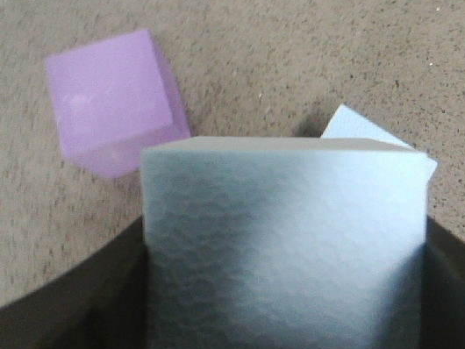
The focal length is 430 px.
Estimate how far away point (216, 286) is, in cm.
9.0
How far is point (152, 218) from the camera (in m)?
0.090
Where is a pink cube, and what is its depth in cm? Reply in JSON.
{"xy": [118, 105], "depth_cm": 23.3}
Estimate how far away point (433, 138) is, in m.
0.291
